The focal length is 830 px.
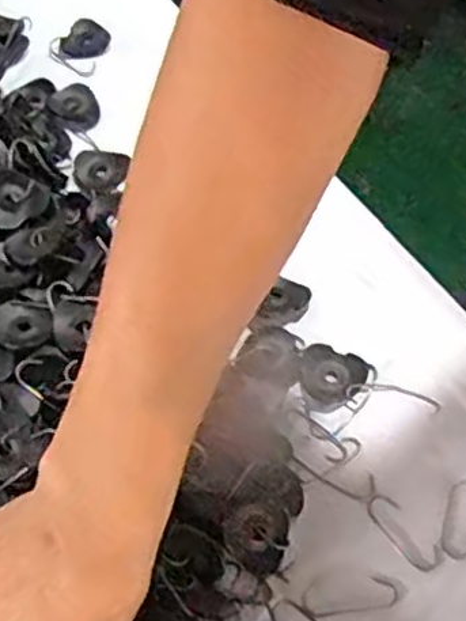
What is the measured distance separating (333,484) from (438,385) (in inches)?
3.17

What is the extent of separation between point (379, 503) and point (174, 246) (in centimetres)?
19.8

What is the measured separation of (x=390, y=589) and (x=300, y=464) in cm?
7.6

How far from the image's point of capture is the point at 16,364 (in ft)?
1.402

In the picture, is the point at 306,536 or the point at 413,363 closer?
the point at 306,536

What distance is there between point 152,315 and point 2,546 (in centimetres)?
10.5

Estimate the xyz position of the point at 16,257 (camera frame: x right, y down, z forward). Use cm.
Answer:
(-12.2, -3.0, 47.3)

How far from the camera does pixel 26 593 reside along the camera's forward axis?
0.296 m

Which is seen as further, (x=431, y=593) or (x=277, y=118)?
(x=431, y=593)

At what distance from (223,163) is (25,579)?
16.3 cm

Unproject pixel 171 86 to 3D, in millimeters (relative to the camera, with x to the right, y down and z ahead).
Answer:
(-21, -75, 285)

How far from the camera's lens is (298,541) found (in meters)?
0.405

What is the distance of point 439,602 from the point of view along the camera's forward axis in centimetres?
38.7

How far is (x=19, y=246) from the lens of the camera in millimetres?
476

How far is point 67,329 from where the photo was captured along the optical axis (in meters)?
0.448

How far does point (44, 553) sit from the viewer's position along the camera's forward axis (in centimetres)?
29.7

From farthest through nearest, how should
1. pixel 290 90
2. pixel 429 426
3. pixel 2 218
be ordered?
pixel 2 218 > pixel 429 426 > pixel 290 90

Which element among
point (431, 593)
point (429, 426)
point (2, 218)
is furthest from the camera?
point (2, 218)

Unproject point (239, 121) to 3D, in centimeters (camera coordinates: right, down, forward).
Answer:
(0.2, -6.1, 27.6)

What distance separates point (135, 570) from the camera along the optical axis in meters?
0.296

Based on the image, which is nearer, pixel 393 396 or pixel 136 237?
pixel 136 237

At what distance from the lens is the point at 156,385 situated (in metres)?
0.290

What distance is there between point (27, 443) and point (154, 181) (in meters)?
0.172
